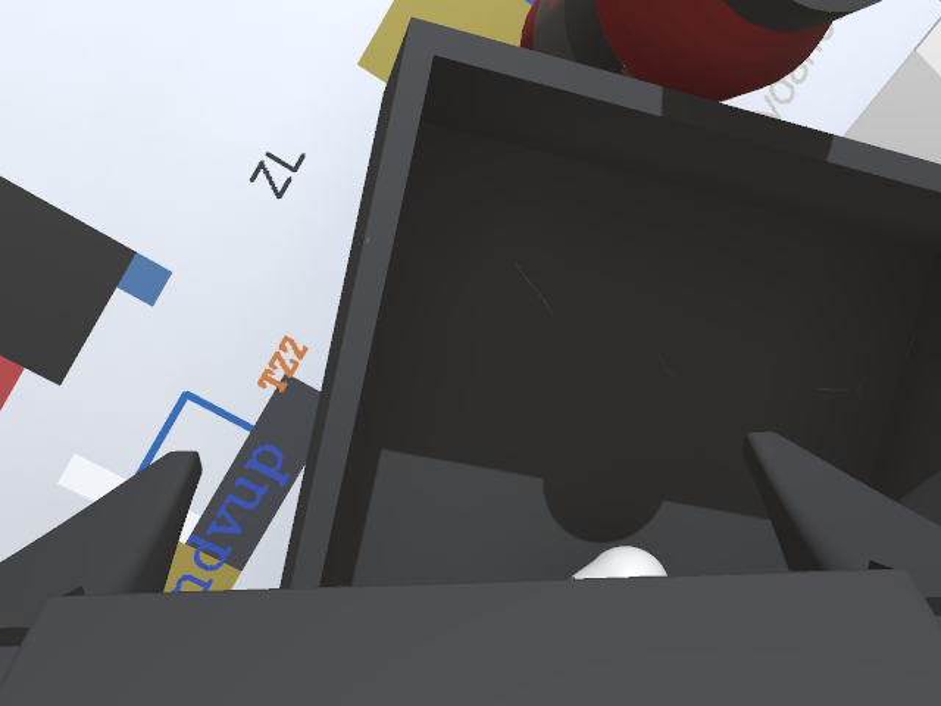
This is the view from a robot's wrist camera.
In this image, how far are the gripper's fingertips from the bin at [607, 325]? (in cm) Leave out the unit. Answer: 10.2
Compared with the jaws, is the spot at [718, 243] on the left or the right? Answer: right
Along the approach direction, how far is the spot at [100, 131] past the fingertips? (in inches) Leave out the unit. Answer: 3.9
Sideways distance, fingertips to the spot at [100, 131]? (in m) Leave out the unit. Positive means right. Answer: -0.088
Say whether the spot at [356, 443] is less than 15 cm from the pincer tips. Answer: yes
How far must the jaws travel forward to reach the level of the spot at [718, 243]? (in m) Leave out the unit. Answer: 0.103
